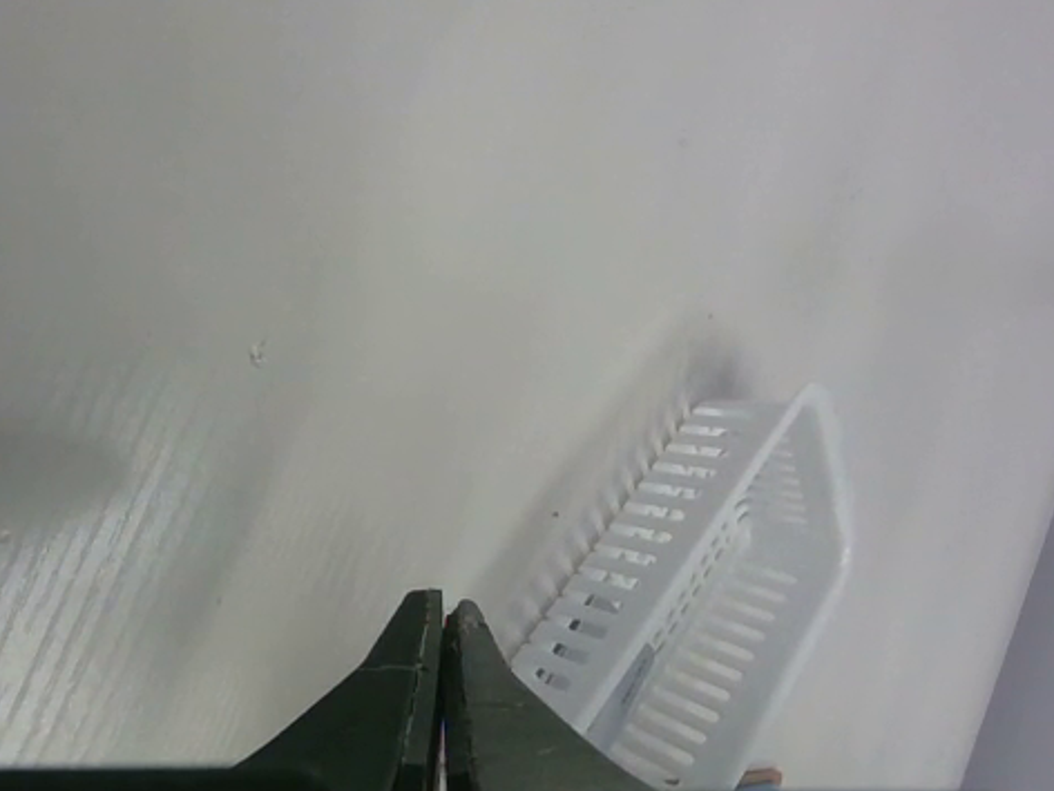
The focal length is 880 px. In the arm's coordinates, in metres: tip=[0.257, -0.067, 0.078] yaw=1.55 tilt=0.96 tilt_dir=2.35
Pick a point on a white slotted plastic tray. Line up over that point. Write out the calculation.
White slotted plastic tray: pixel (726, 579)
Where the gripper would land: (239, 548)
Gap right in the image: about 0.226 m
Gap up in the image: about -0.061 m
Image right, in the arm's axes = (cos(yaw), sin(yaw)) = (cos(1.55), sin(1.55)) = (0.021, 1.000)
Image up, in the arm's axes = (-sin(yaw), cos(yaw)) = (-1.000, 0.021)
Move = gap right * image right + gap up * image up = 0.226 * (0.021, 1.000) + (-0.061) * (-1.000, 0.021) = (0.066, 0.225) m
Goal = tip + move = (0.257, -0.067) + (0.066, 0.225) = (0.323, 0.158) m
Distance to move = sqrt(0.066^2 + 0.225^2) = 0.234 m
Lined up already (within 0.02 m)? 0.234 >= 0.02, so no
